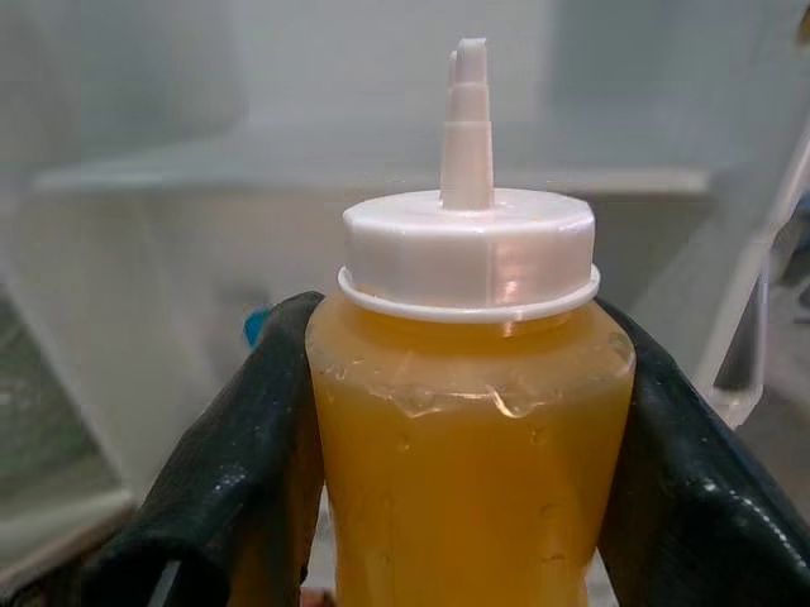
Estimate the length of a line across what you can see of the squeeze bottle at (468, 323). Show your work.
Physical span ≈ 4.1 cm
Opposite edges: (310, 323), (613, 323)
Span in pixels = 613 - 310 = 303 px
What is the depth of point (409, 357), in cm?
6.0
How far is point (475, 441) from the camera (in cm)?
5.8
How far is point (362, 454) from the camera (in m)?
0.064
